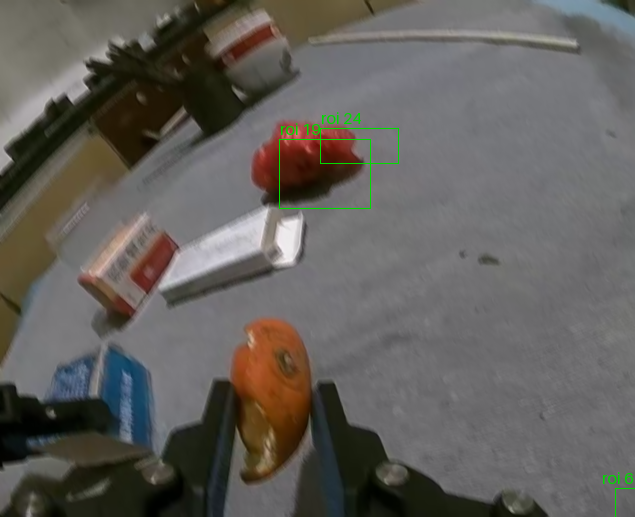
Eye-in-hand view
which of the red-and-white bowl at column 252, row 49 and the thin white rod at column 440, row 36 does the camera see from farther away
the red-and-white bowl

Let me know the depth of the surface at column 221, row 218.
35.0 centimeters

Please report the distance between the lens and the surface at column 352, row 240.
24.1 centimeters

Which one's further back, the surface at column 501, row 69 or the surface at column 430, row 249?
the surface at column 501, row 69

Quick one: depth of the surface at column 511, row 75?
28.2 centimeters

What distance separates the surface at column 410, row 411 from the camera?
14.9 centimeters

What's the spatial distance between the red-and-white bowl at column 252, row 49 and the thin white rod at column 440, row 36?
25.8 centimeters

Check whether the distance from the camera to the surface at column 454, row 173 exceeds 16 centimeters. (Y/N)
Y

